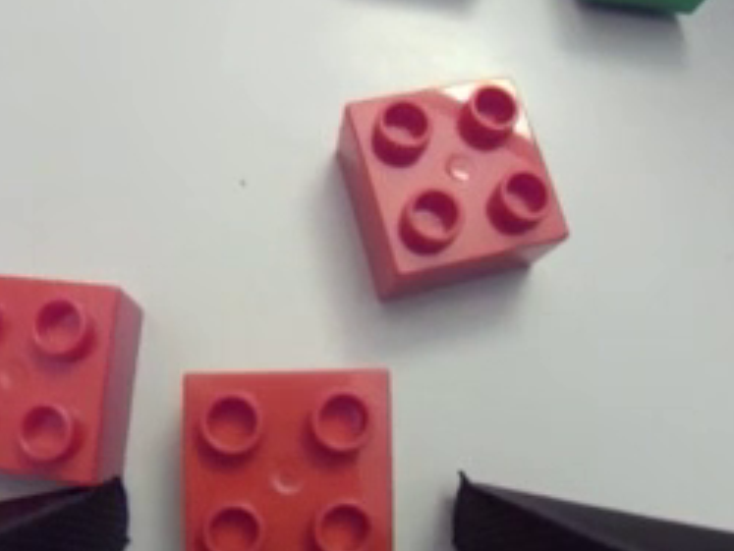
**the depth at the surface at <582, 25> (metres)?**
Depth: 0.144 metres.

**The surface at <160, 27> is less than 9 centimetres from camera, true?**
No

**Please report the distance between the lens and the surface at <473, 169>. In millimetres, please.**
Maybe 110 millimetres.

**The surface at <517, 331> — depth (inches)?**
Depth: 4.9 inches.

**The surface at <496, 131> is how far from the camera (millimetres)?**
About 108 millimetres from the camera.

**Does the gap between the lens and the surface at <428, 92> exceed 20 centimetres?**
No

